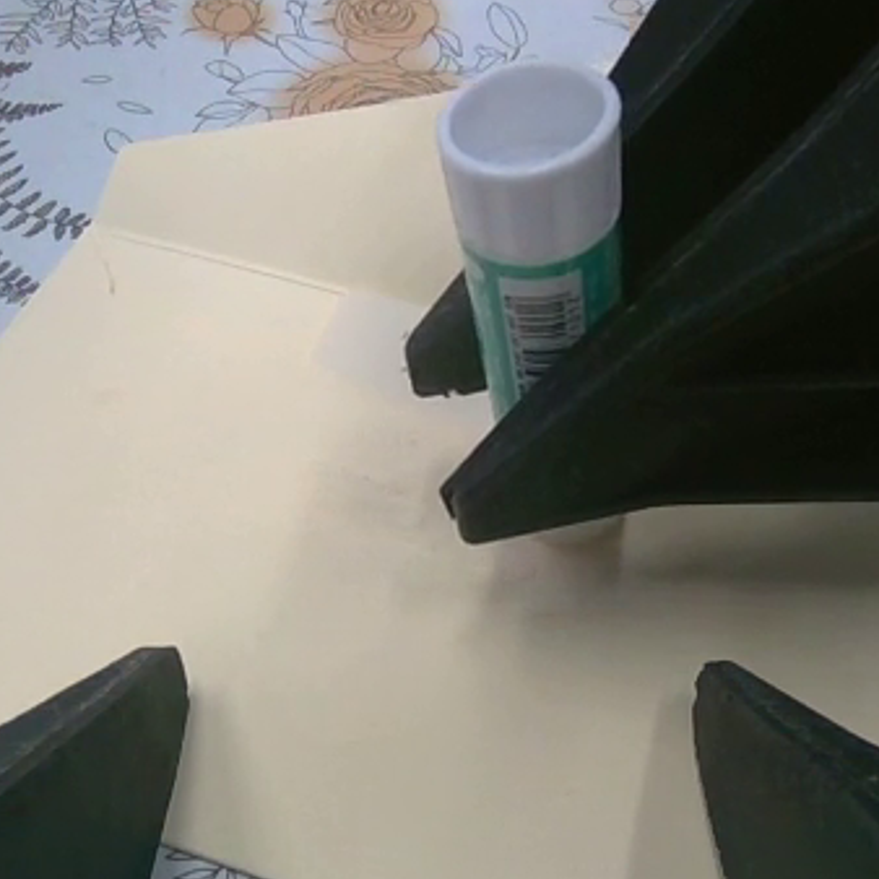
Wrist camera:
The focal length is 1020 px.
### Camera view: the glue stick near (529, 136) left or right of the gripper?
right

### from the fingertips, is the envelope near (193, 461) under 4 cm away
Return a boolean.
false

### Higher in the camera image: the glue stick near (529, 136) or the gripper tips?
the glue stick near (529, 136)

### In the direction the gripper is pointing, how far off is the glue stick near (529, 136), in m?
~0.024 m

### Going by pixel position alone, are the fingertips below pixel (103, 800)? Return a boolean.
false

